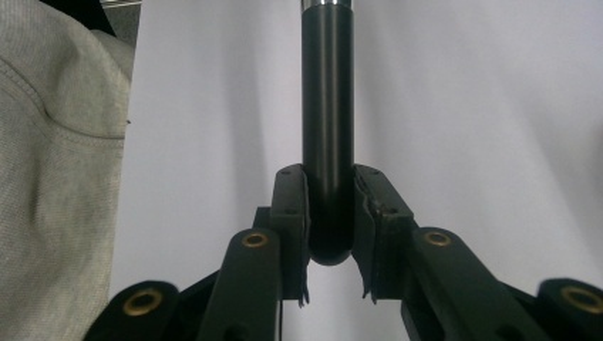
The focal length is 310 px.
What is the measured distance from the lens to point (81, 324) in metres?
0.18

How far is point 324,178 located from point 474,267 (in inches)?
1.71

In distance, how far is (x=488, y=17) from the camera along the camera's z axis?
217mm

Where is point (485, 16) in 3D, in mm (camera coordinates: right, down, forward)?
(131, -109, 218)

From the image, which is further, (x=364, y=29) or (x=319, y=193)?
(x=364, y=29)

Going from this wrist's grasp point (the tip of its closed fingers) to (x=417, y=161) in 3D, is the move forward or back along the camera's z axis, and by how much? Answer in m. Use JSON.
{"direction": "forward", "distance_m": 0.069}

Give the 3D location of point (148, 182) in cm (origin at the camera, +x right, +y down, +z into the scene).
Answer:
(-9.2, 0.7, 18.7)

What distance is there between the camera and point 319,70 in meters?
0.08

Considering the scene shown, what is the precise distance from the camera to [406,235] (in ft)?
0.24

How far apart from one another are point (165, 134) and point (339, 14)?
0.15 m

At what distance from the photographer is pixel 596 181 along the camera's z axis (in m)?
0.17

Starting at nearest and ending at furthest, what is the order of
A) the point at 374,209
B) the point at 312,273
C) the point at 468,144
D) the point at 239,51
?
1. the point at 374,209
2. the point at 312,273
3. the point at 468,144
4. the point at 239,51

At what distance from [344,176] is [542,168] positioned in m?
0.15

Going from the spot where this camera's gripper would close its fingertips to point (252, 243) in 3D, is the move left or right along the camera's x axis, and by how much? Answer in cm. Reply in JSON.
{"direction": "left", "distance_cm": 2.0}

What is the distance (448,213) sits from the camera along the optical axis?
0.555 feet

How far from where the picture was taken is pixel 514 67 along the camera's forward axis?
201 mm

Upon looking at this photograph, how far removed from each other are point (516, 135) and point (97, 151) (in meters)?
0.28

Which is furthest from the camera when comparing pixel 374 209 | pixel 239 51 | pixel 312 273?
pixel 239 51

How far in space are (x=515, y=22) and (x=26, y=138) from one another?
32.1 centimetres

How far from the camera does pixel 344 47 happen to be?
8.0cm

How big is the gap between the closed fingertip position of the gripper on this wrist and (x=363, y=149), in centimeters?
8.1

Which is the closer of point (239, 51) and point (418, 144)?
point (418, 144)

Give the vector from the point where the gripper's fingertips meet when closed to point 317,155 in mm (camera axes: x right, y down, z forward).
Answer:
(-4, -11, -25)

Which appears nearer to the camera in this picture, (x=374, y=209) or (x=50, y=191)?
(x=374, y=209)

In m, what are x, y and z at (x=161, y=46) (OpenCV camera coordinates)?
(-0.102, -0.091, 0.225)

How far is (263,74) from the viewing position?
21.1 centimetres

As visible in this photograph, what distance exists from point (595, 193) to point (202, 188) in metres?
0.22
